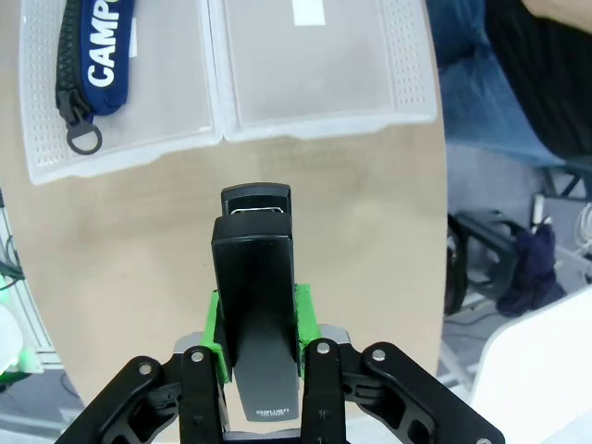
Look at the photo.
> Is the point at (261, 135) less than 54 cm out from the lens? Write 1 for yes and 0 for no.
1
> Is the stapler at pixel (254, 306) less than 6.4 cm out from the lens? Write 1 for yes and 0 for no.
0
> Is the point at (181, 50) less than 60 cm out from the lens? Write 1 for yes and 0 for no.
1
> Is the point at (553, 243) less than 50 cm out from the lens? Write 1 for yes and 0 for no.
0
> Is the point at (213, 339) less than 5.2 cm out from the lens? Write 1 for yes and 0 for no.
0
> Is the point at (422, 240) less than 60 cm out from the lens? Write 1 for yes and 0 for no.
1
